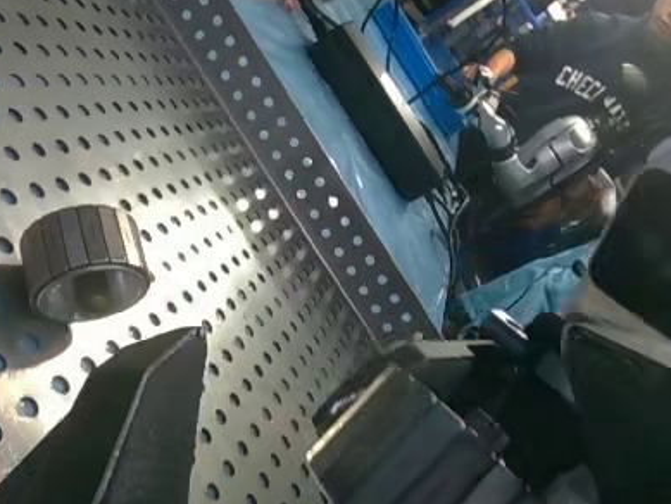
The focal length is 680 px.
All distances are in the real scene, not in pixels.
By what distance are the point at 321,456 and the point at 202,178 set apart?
0.827 feet

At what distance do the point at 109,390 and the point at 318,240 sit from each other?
35.8cm

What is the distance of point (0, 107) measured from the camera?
24.0 cm

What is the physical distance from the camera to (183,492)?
90mm

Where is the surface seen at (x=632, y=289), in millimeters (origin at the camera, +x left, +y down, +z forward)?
(-82, 10, 187)

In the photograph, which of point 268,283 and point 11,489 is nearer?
point 11,489

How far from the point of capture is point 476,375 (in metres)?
0.182

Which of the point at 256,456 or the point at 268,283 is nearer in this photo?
the point at 256,456

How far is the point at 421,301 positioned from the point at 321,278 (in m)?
0.072

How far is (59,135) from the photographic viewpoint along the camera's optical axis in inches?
10.35

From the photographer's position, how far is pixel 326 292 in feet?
1.361

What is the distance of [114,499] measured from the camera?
0.212 ft

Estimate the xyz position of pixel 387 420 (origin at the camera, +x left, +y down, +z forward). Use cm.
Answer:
(-0.9, 3.1, 12.3)

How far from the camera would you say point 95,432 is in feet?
0.231

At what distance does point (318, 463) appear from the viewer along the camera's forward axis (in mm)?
124

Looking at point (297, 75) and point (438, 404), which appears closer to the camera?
point (438, 404)

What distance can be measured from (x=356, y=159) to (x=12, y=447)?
54.8 centimetres

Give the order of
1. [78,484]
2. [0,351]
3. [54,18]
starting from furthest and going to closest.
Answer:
[54,18] > [0,351] > [78,484]

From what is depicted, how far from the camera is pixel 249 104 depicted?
1.426ft

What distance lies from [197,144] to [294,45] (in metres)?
0.380

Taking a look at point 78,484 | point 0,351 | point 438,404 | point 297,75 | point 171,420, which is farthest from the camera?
point 297,75

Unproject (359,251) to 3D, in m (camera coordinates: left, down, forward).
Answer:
(-0.015, 0.000, 0.441)

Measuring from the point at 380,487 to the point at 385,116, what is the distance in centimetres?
68.9
